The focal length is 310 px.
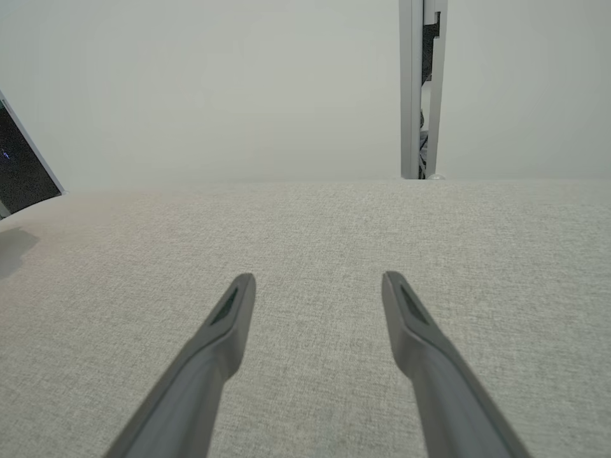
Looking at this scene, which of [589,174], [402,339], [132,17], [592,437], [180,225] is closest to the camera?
[402,339]

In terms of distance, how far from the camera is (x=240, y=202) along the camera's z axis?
0.352m

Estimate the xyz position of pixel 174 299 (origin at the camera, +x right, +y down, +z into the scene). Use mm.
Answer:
(-91, 50, 217)

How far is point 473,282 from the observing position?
0.609 ft

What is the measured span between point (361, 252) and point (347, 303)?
0.053 m

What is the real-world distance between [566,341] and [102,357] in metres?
0.256

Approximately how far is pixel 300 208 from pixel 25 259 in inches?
11.22

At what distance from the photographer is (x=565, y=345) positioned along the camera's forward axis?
5.60 inches

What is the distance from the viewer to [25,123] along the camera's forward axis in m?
0.832

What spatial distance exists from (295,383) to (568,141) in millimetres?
609

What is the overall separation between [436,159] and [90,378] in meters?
0.607

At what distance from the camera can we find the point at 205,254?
26.1 cm

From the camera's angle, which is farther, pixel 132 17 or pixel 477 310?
pixel 132 17

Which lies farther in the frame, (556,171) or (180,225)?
(556,171)

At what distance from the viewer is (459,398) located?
0.060m

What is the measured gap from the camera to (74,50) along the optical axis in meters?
0.680

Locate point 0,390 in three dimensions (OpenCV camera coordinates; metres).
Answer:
(-0.184, 0.097, 0.179)

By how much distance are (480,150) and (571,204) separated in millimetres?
348

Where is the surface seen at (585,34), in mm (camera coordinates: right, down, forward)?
(394, -275, 433)

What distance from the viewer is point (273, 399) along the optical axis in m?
0.144

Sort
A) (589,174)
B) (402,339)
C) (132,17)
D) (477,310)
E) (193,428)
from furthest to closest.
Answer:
1. (132,17)
2. (589,174)
3. (477,310)
4. (402,339)
5. (193,428)

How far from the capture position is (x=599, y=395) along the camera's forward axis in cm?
12.1

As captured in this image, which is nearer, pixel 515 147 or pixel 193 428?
pixel 193 428
